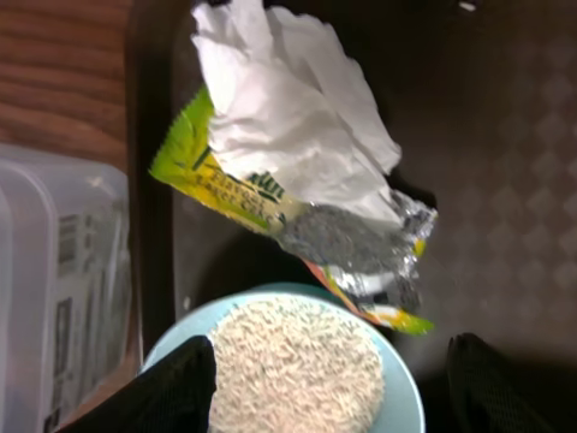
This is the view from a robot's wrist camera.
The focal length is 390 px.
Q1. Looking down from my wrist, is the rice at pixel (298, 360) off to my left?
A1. yes

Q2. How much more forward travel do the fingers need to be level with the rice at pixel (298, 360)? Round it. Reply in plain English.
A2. In the pointing direction, the distance still to close between the jaws and the rice at pixel (298, 360) is 3 in.

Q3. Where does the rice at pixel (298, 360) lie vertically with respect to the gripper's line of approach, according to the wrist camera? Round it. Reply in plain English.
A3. In the gripper frame, the vertical correction needed to align with the rice at pixel (298, 360) is 3 in down.

